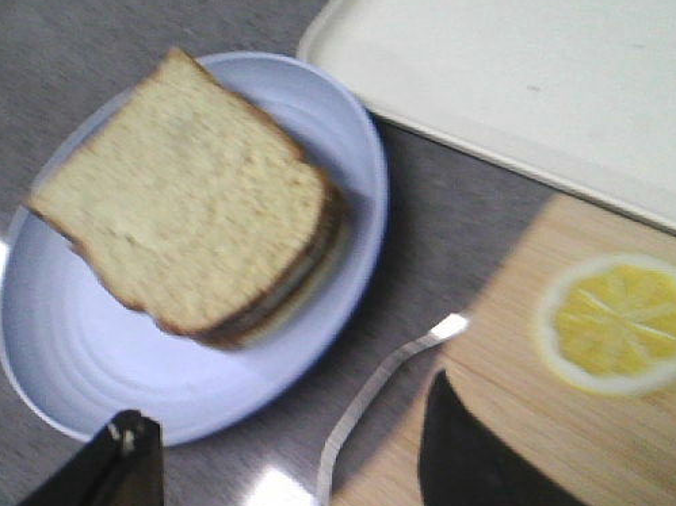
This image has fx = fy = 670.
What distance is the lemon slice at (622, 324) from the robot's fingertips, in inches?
The distance separating the lemon slice at (622, 324) from the fingertips is 7.2 in.
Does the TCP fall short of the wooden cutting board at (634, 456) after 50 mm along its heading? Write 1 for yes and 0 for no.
1
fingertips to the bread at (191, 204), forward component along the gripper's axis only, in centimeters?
The fingertips would come level with the bread at (191, 204) after a forward move of 20.4 cm.
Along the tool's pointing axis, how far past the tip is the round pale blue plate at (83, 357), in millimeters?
Measured along the approach axis, the fingertips are short of the round pale blue plate at (83, 357) by 229 mm.
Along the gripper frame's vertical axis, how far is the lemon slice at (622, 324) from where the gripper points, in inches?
For the arm to point straight at the lemon slice at (622, 324), its up/down shift in gripper coordinates is 1.4 in down.
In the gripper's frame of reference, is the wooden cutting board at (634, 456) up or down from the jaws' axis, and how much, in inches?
The up/down move of the end effector in its own frame that lines it up with the wooden cutting board at (634, 456) is 2.8 in down.
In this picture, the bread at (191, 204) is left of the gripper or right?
Relative to my fingers, the bread at (191, 204) is on my left.
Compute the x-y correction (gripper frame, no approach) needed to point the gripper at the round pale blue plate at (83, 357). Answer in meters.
The alignment correction needed for the round pale blue plate at (83, 357) in the tool frame is 0.109 m to the left and 0.103 m down.
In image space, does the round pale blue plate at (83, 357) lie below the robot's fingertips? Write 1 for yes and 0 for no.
0.
